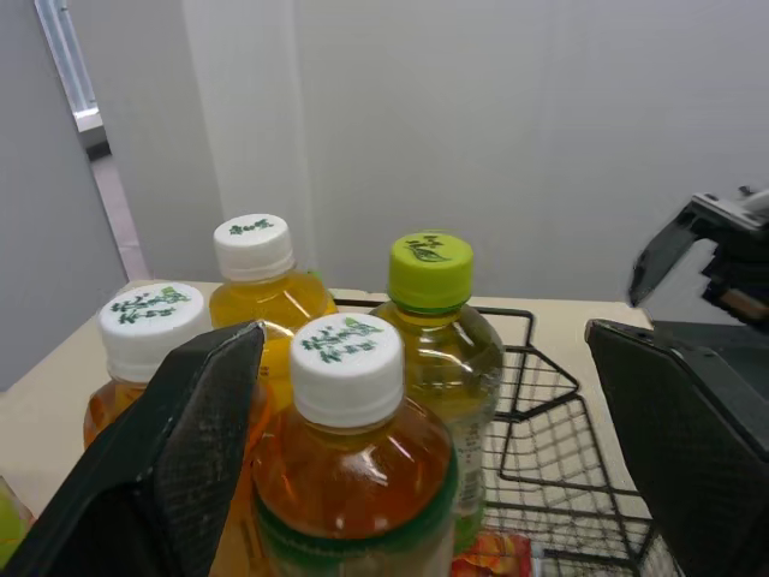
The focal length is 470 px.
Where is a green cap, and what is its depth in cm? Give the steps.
Position in the image: (430, 263)
Opposite edges: (389, 269), (471, 274)
Span in the image = √((471 − 389)² + (274 − 269)²) = 82 px
Actual span ≈ 2.9 cm
Depth = focal length × actual span / span in the image = 470 × 2.9 / 82 = 16.6 cm
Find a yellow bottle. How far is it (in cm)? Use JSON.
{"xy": [266, 289], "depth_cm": 18.8}
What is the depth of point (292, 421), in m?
0.133
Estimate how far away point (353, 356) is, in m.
0.118
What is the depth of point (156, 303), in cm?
13.9
